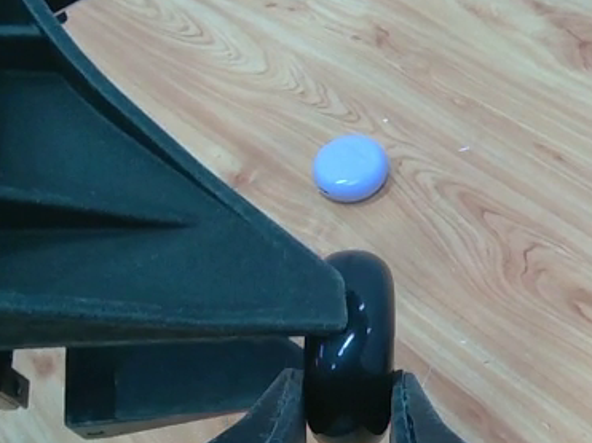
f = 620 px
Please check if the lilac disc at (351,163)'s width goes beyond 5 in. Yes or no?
No

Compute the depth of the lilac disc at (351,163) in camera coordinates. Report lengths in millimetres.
406 mm

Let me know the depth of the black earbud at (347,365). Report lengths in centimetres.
13.0 cm

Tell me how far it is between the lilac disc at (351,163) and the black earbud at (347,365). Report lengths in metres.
0.296 m

